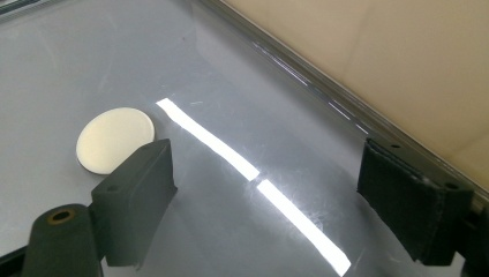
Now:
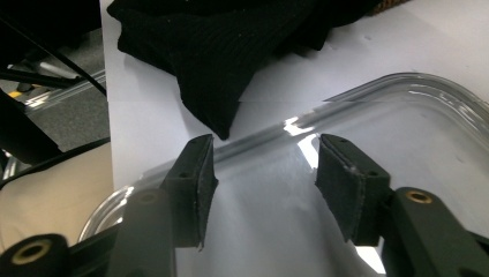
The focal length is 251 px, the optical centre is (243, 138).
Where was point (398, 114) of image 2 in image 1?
out of view
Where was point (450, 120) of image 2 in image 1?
out of view
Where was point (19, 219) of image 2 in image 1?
out of view
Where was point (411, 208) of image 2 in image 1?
on the gripper
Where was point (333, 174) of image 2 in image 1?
on the gripper
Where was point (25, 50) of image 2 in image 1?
out of view
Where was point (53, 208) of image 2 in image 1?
out of view
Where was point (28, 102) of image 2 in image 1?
out of view
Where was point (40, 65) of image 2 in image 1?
out of view
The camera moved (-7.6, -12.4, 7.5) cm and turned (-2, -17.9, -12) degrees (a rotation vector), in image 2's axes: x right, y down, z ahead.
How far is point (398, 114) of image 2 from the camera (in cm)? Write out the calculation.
Match in image 1: out of view, so can't triangulate
Estimated depth ≈ 12.5 cm
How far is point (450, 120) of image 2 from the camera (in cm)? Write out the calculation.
Match in image 1: out of view, so can't triangulate
Estimated depth ≈ 11.8 cm
